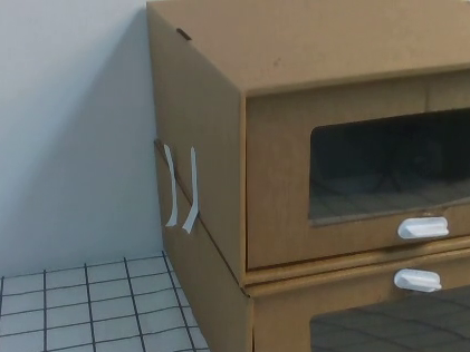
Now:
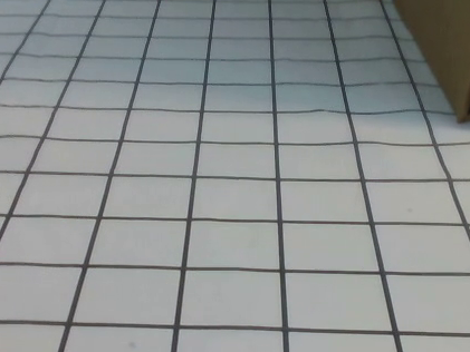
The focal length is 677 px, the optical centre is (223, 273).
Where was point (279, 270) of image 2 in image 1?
out of view
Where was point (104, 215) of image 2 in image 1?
out of view
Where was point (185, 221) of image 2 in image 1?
out of view
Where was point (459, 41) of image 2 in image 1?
out of view
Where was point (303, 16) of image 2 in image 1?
[120, 335]
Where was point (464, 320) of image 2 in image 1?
out of view
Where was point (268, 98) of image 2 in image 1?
out of view
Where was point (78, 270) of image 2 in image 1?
out of view
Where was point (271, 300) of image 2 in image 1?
out of view
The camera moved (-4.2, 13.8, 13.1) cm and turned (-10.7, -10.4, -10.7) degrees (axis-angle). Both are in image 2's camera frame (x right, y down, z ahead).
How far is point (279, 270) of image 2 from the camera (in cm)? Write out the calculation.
In image 1: out of view, so can't triangulate
Depth by eye: about 32.6 cm
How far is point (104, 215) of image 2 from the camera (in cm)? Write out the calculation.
In image 1: out of view, so can't triangulate
Depth by eye: about 36.0 cm
